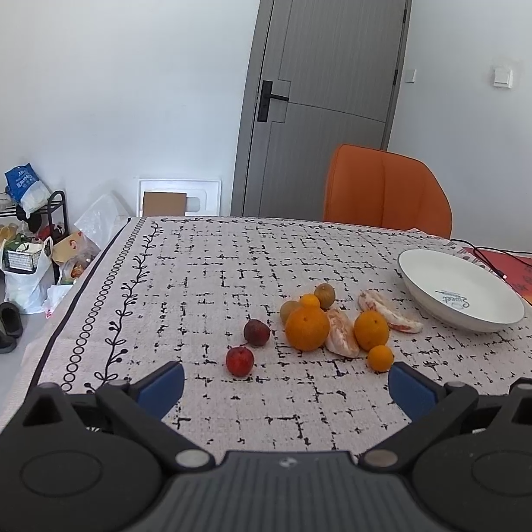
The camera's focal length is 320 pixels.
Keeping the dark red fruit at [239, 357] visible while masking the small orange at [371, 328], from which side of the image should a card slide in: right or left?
right
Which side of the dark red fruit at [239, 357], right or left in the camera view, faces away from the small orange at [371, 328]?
left
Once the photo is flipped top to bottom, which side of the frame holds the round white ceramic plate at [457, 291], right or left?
right
